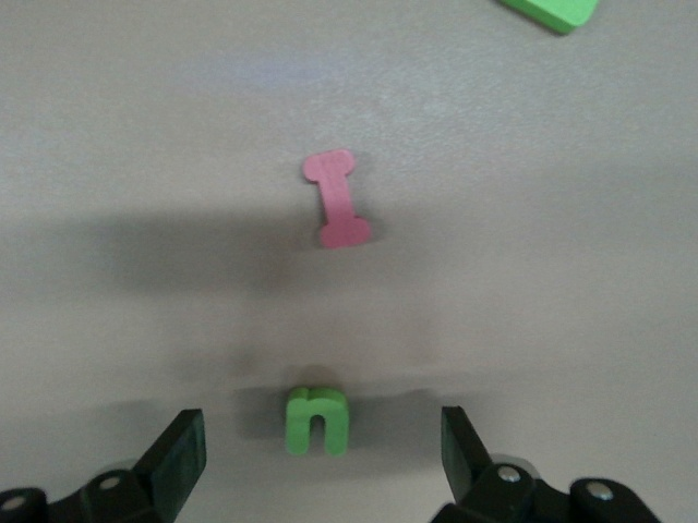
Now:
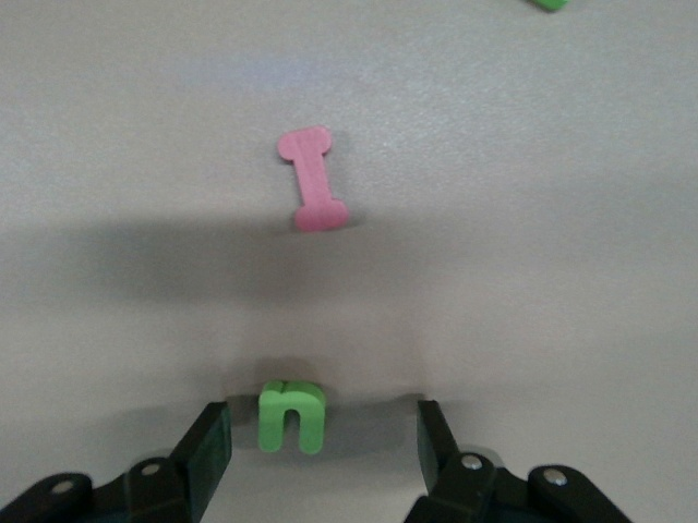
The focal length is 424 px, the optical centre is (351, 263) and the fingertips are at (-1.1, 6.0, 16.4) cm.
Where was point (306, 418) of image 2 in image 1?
[332, 423]
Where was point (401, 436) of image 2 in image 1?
[422, 427]
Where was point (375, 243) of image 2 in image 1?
[394, 256]
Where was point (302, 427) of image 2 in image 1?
[328, 432]
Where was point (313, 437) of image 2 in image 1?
[338, 440]
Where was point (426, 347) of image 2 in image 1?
[443, 342]
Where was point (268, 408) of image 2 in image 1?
[295, 414]
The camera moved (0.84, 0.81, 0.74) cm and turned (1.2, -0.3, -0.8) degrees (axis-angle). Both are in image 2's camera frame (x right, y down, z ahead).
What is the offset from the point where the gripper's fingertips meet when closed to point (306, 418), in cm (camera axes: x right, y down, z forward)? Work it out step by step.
In image 1: (332, 423)
Lens distortion: small
Corrected for the turn = (332, 423) rotated by (-1.2, 0.3, 0.8) degrees = (332, 433)
Shift in x = 332 - 306 = 26 px
Pixels from centre = 332 - 351 = -19 px
Depth = (focal length * move right - pixels from centre * move ahead) / shift = (424 * 0.84 - (-19) * 0.74) / 26 = (356.16 - (-14.06)) / 26 = 370.22 / 26 = 14.2 cm
Right of the camera = (x - centre x) * depth / focal length = (306 - 351) * 14.2 / 424 = -1.5 cm
Down from the camera = (y - centre y) * depth / focal length = (418 - 263) * 14.2 / 424 = 5.2 cm
From the fingertips = (right, down, depth) - fingertips = (-1.5, 5.2, 14.2) - (-1.1, 6.0, 16.4) = (-0.4, -0.8, -2.2) cm
Between the fingers? yes
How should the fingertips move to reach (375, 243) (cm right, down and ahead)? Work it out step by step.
In image 1: (394, 256)
Lens distortion: small
Corrected for the turn = (394, 256) rotated by (-1.2, 0.3, 0.8) degrees = (396, 265)
Shift in y = 265 - 243 = 22 px
Pixels from centre = 265 - 263 = 2 px
Depth = (focal length * move down - pixels from centre * move ahead) / shift = (424 * 0.81 - 2 * 0.74) / 22 = (343.44 - 1.48) / 22 = 341.96 / 22 = 15.5 cm
Right of the camera = (x - centre x) * depth / focal length = (375 - 351) * 15.5 / 424 = 0.9 cm
Down from the camera = (y - centre y) * depth / focal length = (243 - 263) * 15.5 / 424 = -0.7 cm
From the fingertips = (right, down, depth) - fingertips = (0.9, -0.7, 15.5) - (-1.1, 6.0, 16.4) = (2.0, -6.7, -0.9) cm
Between the fingers? no
